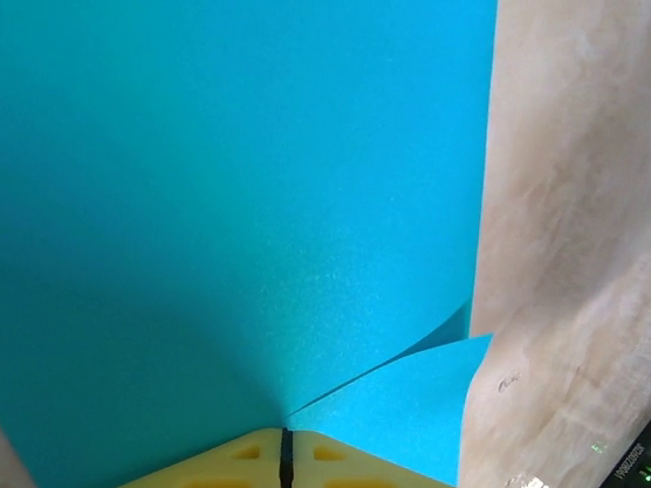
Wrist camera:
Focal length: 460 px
Prompt: How far vertically does the teal sheet at pixel 199,210 sit from the gripper's forward line, in the gripper's own frame? [centimetres]
Response: up 5.2

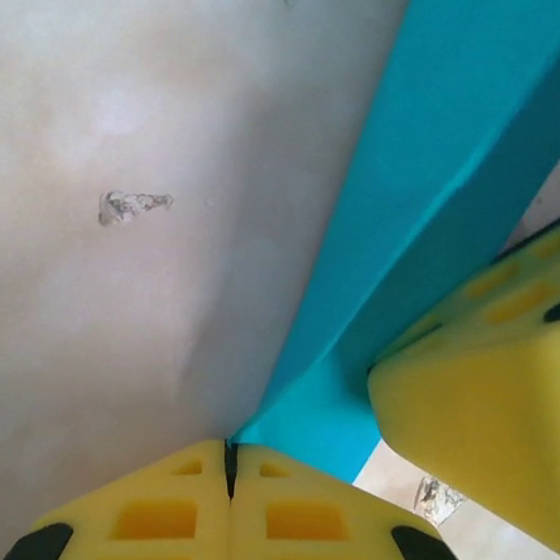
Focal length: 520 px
Prompt: How far vertically does the small scuff at pixel 119,206 sit from the gripper's forward line, in the gripper's own frame? [centimetres]
Response: up 4.6

